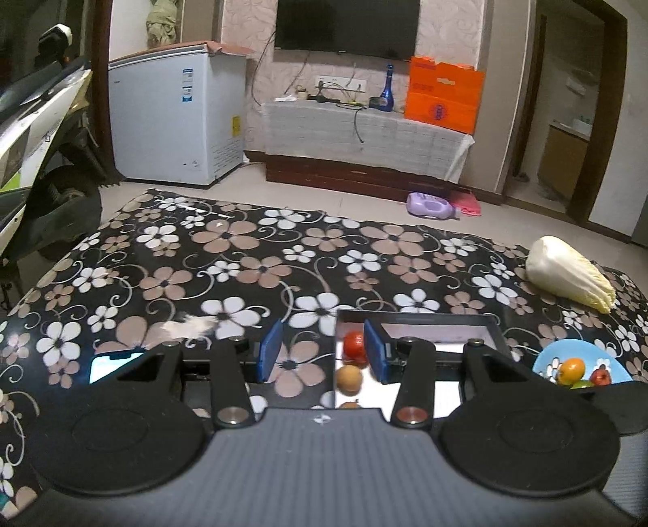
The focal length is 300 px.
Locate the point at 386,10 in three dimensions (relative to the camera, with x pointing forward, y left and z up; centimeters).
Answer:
(146.1, -41.2, 158.4)

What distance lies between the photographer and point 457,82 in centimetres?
132.9

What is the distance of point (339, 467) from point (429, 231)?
1.742 feet

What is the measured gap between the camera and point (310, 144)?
1.703 metres

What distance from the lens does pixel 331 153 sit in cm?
171.2

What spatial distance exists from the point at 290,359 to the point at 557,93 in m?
3.849

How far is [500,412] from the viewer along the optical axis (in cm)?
5.3

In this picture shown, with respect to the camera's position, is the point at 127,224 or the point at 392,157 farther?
the point at 392,157

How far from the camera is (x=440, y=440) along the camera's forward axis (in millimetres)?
50

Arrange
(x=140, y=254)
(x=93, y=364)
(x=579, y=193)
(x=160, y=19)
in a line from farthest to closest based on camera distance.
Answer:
(x=579, y=193), (x=160, y=19), (x=140, y=254), (x=93, y=364)

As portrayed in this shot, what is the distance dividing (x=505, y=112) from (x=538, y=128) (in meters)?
1.555

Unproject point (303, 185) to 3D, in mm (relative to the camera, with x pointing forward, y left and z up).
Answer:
(1876, 129, 433)

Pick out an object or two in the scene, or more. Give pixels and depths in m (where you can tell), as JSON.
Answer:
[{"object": "blue plate", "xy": [546, 356], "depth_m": 0.256}, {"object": "tan fruit", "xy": [349, 378], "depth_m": 0.246}, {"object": "red fruit", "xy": [601, 376]}, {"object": "napa cabbage", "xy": [569, 273], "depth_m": 0.356}]

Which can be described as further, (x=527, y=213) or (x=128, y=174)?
(x=527, y=213)

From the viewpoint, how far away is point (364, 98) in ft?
6.125

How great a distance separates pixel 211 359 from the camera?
8.7 cm

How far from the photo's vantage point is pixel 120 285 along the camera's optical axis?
1.096 ft

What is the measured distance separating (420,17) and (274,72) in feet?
3.621
